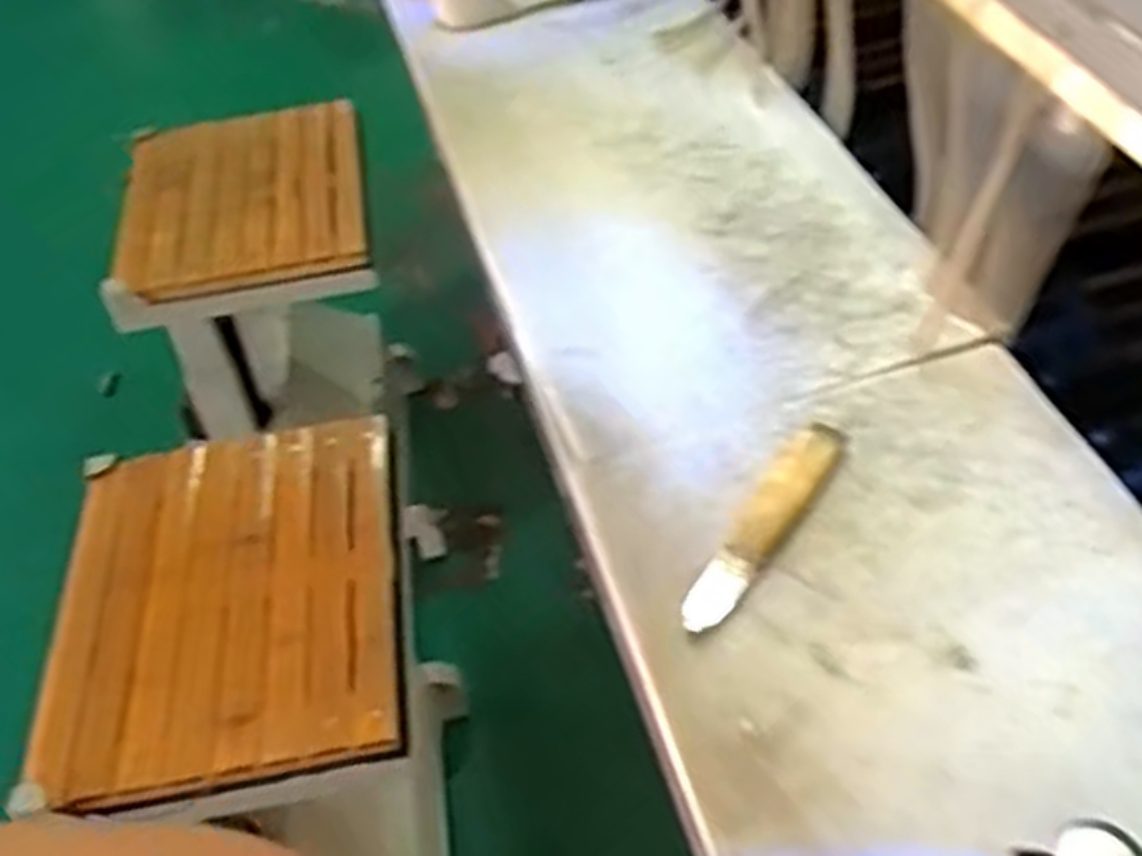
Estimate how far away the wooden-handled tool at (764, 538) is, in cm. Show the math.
Edges: (830, 426), (686, 633)
Actual size parallel to the image plane ≈ 14.5 cm
Apparent size = √((830 - 686)² + (633 - 426)²) = 252 px
Focal length ≈ 1240 px
Depth = focal length · actual size / apparent size = 1240 · 14.5 / 252 = 71.3 cm
